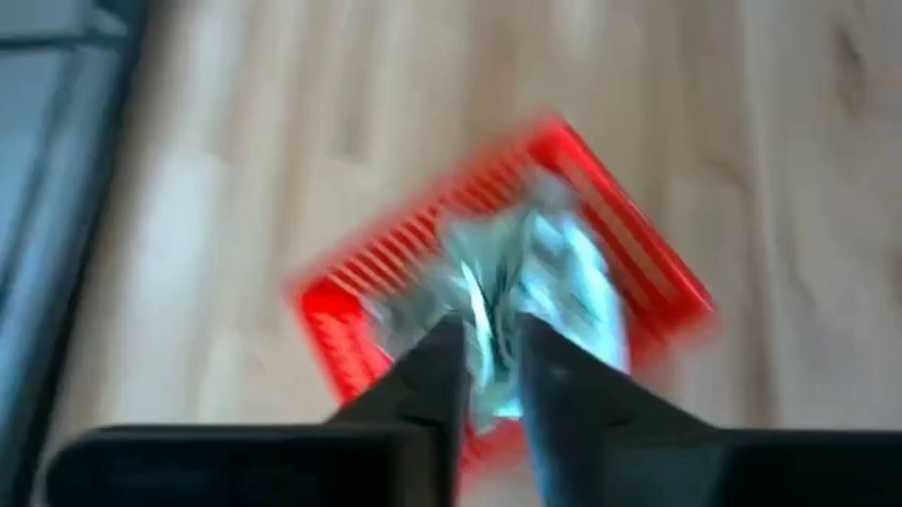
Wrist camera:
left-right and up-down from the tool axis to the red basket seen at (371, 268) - left 5.3 centimeters; down 2.9 centimeters
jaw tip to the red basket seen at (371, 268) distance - 13.5 centimeters
